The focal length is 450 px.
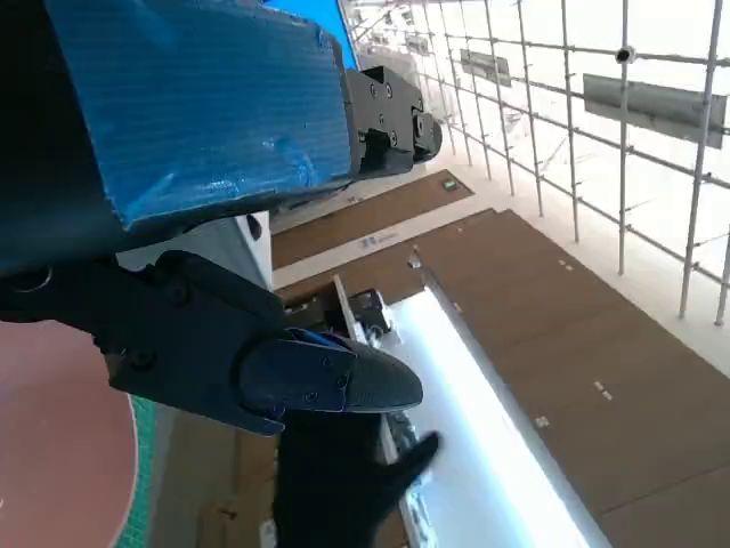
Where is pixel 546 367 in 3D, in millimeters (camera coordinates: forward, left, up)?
(2237, -921, -453)

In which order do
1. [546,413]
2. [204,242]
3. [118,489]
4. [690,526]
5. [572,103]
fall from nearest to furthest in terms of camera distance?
[118,489] → [204,242] → [690,526] → [546,413] → [572,103]

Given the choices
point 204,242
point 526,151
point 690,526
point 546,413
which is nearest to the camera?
point 204,242

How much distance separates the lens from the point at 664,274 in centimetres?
268.1

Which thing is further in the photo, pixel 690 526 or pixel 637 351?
pixel 637 351

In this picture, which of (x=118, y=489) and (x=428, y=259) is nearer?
(x=118, y=489)

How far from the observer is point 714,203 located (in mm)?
2279

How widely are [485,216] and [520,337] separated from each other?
1364mm

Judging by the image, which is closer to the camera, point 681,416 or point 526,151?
point 681,416

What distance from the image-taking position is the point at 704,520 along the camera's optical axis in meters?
1.54

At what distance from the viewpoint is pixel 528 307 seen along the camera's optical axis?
2611 millimetres

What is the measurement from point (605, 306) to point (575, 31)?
1.71m

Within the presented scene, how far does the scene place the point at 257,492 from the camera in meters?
2.09

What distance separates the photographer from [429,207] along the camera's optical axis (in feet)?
13.43

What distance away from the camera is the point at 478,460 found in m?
2.14

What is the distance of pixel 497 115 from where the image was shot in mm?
3846

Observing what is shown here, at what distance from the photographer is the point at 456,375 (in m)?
2.58

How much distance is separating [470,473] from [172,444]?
1.35m

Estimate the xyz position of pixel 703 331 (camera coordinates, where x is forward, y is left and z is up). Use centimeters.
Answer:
(231.4, -177.5, -28.7)

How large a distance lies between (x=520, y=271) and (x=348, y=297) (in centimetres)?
124.2

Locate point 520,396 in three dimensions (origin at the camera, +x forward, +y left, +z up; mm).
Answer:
(2146, -757, -577)

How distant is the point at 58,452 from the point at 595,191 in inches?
130.85

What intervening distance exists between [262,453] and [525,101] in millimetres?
3083
